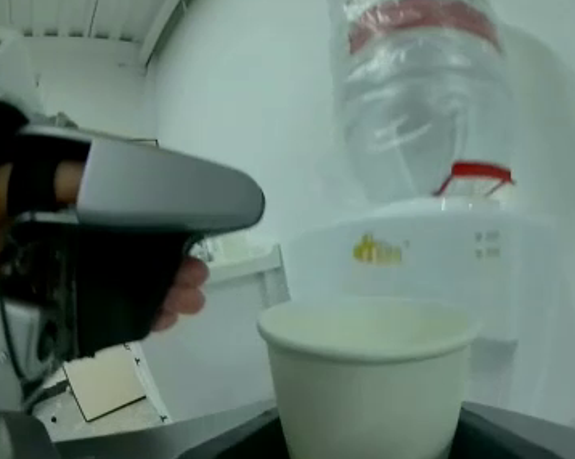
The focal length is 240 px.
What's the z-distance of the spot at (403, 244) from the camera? Approximately 19.2 cm.
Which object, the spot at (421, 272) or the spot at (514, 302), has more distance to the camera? The spot at (421, 272).
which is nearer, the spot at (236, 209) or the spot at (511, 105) The spot at (236, 209).
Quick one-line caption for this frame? A pale cup held in front of a white water dispenser, with a hand and a grey-black device on the left.
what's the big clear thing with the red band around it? A water bottle
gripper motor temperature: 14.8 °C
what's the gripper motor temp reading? 14.8 °C
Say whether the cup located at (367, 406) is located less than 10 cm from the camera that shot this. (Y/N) Y.
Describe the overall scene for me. A pale paper-style cup sits up close at the bottom of the view, in front of a white water dispenser with a clear bottle on top. On the left, a hand is partly visible behind a grey and black device. The walls are white, and a beige panel lies on the floor at lower left.
